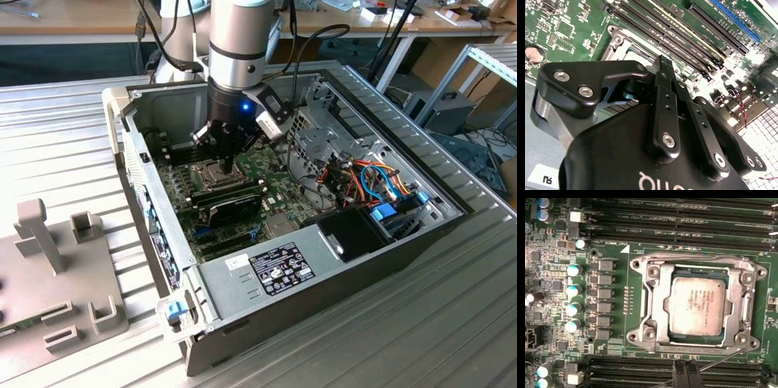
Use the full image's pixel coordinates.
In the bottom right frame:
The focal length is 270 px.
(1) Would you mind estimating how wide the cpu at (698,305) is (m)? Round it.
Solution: 0.04m
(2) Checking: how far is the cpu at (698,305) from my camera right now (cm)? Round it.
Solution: 20cm
